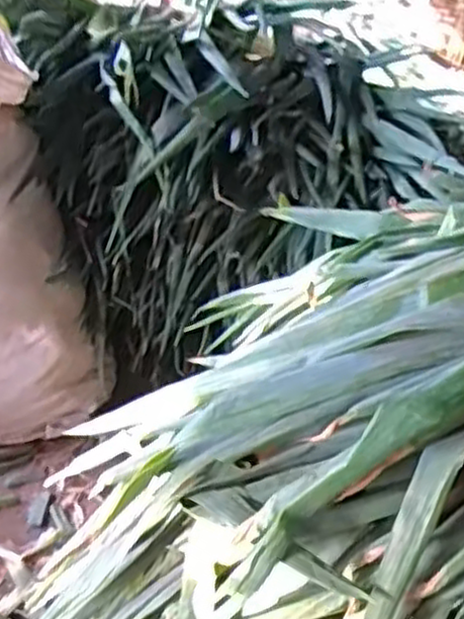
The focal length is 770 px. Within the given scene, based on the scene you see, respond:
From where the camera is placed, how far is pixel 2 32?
141.9cm

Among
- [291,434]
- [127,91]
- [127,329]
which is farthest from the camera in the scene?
[127,329]

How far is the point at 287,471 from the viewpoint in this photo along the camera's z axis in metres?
0.477

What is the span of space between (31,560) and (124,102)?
0.816 m

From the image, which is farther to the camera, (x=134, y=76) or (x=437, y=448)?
(x=134, y=76)

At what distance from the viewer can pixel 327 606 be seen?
1.555 ft

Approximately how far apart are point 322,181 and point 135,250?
0.374 m

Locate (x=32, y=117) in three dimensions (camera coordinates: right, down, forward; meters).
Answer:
(-0.358, -0.335, 1.476)

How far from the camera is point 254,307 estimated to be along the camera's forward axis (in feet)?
3.218

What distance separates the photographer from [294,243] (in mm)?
1539

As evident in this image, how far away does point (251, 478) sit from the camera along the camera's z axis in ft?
1.573

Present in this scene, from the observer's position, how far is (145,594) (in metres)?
0.540

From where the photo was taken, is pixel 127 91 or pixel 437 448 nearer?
pixel 437 448

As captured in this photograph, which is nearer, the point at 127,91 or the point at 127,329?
the point at 127,91

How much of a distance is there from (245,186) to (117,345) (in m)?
0.423

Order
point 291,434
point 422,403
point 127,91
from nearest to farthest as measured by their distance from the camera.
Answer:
point 422,403
point 291,434
point 127,91

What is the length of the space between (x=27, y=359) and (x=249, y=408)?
102.7 centimetres

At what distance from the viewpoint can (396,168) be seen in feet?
5.039

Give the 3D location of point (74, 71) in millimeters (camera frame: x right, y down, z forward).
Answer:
(-291, -428, 1531)

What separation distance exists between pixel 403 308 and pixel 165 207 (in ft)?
3.383

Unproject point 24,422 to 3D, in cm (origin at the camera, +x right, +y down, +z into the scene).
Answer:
(-40.1, 21.9, 148.2)

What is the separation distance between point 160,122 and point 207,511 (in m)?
1.134

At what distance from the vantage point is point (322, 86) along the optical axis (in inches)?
61.79
